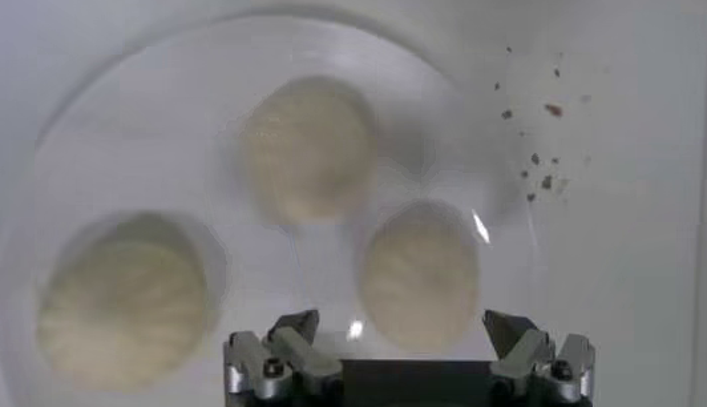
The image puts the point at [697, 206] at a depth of 35.3 centimetres.
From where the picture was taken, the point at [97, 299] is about 21.8 centimetres away.
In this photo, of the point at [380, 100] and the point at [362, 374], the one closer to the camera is the point at [362, 374].
